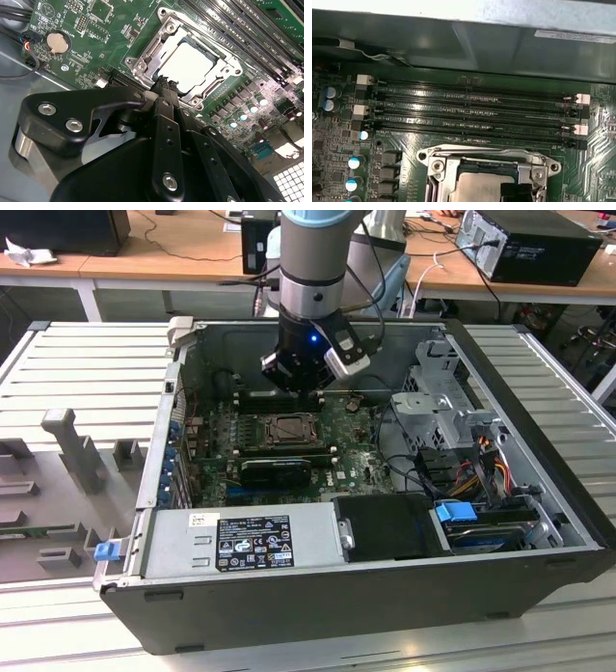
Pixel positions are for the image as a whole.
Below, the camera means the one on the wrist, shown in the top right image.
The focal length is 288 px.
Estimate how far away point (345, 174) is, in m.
0.200
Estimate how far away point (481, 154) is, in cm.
20.1
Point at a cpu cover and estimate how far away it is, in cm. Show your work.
Position in the image: (486, 162)
Edge pixels: (426, 184), (547, 179)
Span in the image = √((547 − 426)² + (184 − 179)²) = 121 px
Actual span ≈ 8.4 cm
Distance from the camera = focal length × actual span ÷ span in the image = 288 × 8.4 ÷ 121 = 20.0 cm
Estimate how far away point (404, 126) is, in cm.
20.3
